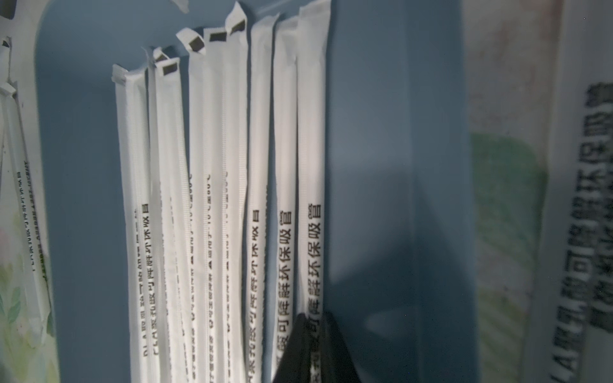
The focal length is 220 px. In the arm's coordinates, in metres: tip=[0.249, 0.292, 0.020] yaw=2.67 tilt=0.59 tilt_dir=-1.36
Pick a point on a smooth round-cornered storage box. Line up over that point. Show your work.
Smooth round-cornered storage box: pixel (399, 293)
Spot straight below the gripper: (308, 319)
Offset right in the image ≈ 0.037 m
Offset up in the image ≈ 0.015 m
Image right, in the arm's axes = (cos(yaw), sin(yaw)) = (cos(2.67), sin(2.67)) = (-0.891, 0.454)
Image up, in the arm's axes = (-sin(yaw), cos(yaw)) = (-0.454, -0.891)
Move = offset right × image right + offset up × image up = 0.037 × (-0.891, 0.454) + 0.015 × (-0.454, -0.891) = (-0.040, 0.003) m
Target = tip + move = (0.249, 0.292) + (-0.040, 0.003) = (0.209, 0.295) m
Length of the move = √((-0.040)² + 0.003²) = 0.040 m
Lined up to begin with (within 0.02 m)? 0.040 ≥ 0.02, so no
